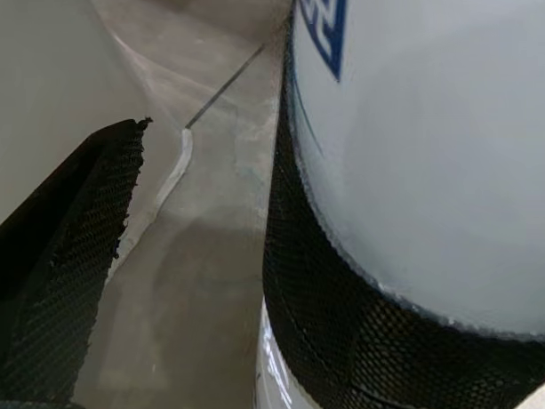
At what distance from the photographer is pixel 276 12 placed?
1.354 ft

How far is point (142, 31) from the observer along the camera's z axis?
402mm

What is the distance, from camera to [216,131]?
0.354 meters

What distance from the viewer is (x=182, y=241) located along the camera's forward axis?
0.311 metres

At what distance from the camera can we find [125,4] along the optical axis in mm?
417

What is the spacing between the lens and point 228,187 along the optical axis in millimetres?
332

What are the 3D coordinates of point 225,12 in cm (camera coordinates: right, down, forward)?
(-3.5, -14.1, 41.3)

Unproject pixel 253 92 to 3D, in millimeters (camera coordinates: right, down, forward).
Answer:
(-12, -75, 372)

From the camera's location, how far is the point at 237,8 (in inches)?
16.33

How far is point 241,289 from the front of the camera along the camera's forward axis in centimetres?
29.5

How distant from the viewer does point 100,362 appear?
27.8cm
